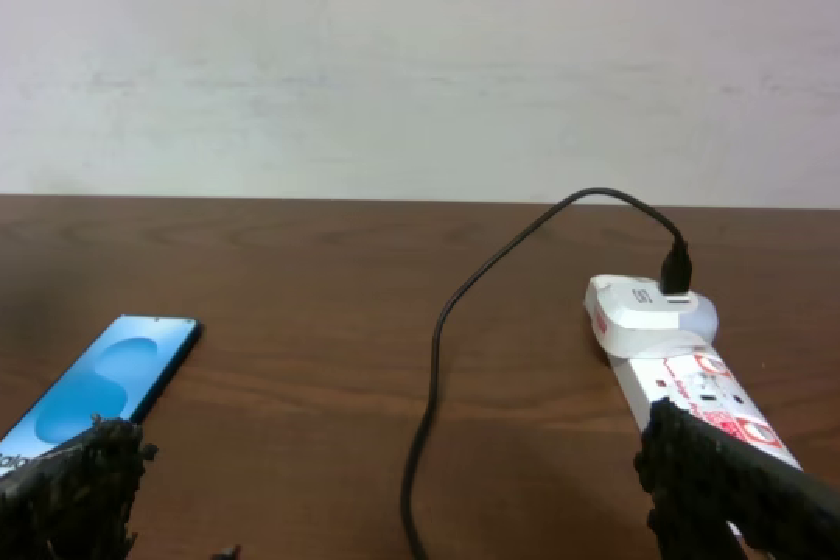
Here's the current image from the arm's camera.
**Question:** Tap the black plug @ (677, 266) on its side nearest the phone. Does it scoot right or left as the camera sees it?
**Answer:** right

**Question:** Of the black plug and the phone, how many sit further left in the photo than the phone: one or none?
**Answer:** none

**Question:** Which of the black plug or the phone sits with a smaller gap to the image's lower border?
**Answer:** the phone

